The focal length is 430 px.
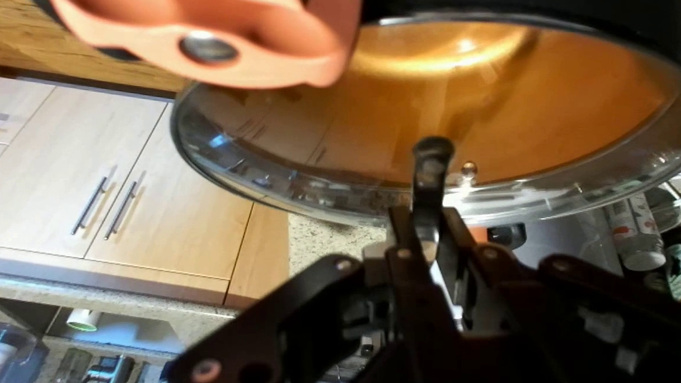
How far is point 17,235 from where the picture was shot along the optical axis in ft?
3.81

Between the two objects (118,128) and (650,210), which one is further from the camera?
(118,128)

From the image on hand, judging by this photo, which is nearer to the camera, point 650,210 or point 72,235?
point 650,210

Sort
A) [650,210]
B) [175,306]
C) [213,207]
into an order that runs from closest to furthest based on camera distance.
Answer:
[650,210] → [175,306] → [213,207]

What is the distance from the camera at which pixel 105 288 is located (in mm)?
1108

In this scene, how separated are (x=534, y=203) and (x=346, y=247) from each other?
1.642 ft

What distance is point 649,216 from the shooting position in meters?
0.52

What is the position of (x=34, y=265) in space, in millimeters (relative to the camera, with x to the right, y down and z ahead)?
(-794, 191, 1123)

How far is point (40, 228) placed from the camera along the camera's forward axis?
1.18m

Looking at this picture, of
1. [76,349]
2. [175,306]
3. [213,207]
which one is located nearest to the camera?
[175,306]

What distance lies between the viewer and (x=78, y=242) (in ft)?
3.84

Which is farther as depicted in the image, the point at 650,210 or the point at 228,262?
the point at 228,262

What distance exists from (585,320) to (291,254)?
67.0 cm

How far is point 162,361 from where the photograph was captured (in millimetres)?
1436

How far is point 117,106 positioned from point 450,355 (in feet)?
5.43

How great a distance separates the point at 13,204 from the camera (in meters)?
1.21

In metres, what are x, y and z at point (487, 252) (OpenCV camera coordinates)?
(0.044, 0.019, 0.130)

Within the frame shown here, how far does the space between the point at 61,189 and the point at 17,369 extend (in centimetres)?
61.1

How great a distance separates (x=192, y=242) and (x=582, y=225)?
0.99 m

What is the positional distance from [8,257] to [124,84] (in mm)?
760

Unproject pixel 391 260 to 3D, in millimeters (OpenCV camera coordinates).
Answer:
(15, 20, 124)

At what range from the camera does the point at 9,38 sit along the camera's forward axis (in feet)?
4.91

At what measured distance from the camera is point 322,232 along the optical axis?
27.40 inches
